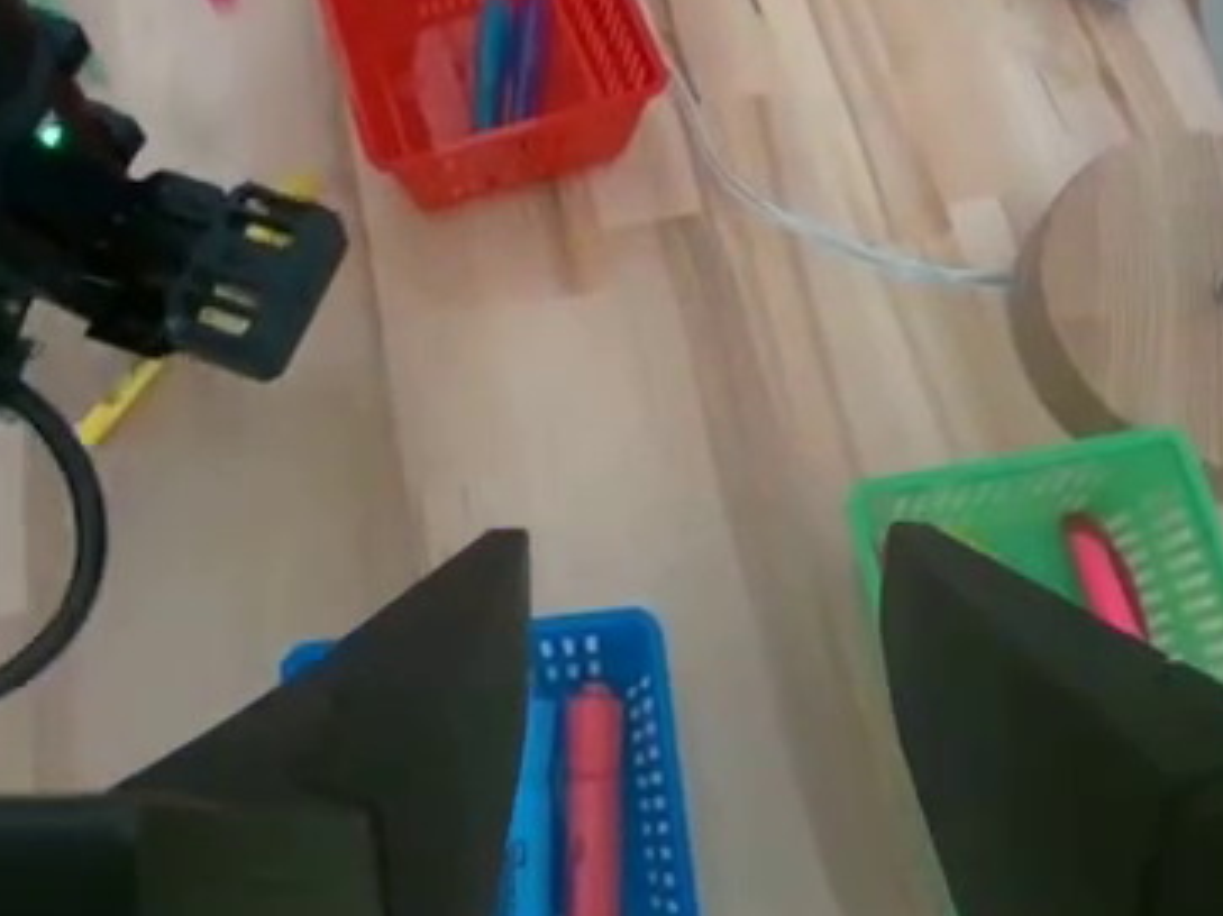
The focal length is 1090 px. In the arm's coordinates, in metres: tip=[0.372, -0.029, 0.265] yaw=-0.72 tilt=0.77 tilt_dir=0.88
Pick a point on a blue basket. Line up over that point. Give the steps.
Blue basket: at (587, 644)
Where the gripper would land: (664, 759)
Gap right in the image ≈ -0.023 m
Gap up in the image ≈ 0.035 m
Image right, in the arm's axes = (cos(yaw), sin(yaw)) = (cos(-0.72), sin(-0.72)) = (0.752, -0.659)
Image up, in the arm's axes = (-sin(yaw), cos(yaw)) = (0.659, 0.752)
Move = gap right * image right + gap up * image up = -0.023 * (0.752, -0.659) + 0.035 * (0.659, 0.752) = (0.006, 0.041) m
Goal = tip + move = (0.372, -0.029) + (0.006, 0.041) = (0.378, 0.012) m
Length of the move = sqrt(0.006^2 + 0.041^2) = 0.041 m
Lined up before moving (within 0.02 m)? 0.041 >= 0.02, so no
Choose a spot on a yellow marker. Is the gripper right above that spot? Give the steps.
Yellow marker: at (106, 412)
Where the gripper would land: (664, 759)
Gap right in the image ≈ -0.207 m
Gap up in the image ≈ 0.127 m
Image right, in the arm's axes = (cos(yaw), sin(yaw)) = (cos(-0.72), sin(-0.72)) = (0.752, -0.659)
Image up, in the arm's axes = (-sin(yaw), cos(yaw)) = (0.659, 0.752)
Move = gap right * image right + gap up * image up = -0.207 * (0.752, -0.659) + 0.127 * (0.659, 0.752) = (-0.072, 0.232) m
Goal = tip + move = (0.372, -0.029) + (-0.072, 0.232) = (0.300, 0.203) m
Length of the move = sqrt((-0.072)^2 + 0.232^2) = 0.243 m
Lined up (within 0.02 m)? 0.243 >= 0.02, so no
